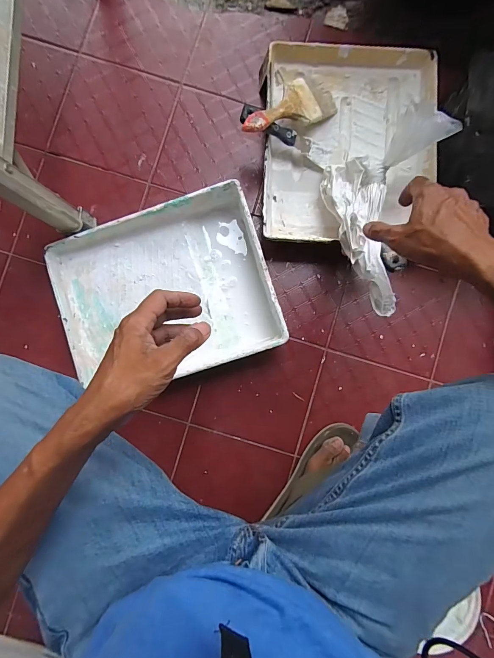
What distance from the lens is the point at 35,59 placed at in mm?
600

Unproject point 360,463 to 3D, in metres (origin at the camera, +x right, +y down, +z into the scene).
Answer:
(0.118, 0.140, 0.339)

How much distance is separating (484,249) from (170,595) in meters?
0.388

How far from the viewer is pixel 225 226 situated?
0.588m

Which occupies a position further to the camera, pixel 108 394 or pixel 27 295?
pixel 27 295

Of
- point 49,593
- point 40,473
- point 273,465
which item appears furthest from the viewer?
point 273,465

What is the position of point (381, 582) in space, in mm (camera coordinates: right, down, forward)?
(123, 233, 298)

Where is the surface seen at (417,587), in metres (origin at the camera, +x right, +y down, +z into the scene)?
(0.150, 0.227, 0.286)

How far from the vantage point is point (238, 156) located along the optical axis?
2.012 ft

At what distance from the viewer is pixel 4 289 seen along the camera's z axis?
599 mm

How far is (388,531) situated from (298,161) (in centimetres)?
56.7

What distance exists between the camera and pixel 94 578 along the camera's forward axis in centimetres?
31.9

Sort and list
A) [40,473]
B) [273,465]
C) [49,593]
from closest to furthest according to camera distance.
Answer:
[40,473]
[49,593]
[273,465]

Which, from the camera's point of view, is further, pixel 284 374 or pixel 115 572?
pixel 284 374

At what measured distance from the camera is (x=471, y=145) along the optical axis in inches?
19.47

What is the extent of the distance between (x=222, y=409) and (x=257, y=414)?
64 mm

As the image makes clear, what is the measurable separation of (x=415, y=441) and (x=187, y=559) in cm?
26.0

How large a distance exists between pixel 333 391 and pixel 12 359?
48.7cm

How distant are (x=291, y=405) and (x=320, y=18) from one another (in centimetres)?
77.9

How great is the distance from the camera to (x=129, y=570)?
0.323m

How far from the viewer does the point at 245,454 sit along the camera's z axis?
592 millimetres

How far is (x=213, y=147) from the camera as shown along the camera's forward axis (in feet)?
2.012

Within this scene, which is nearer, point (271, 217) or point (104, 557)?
point (104, 557)
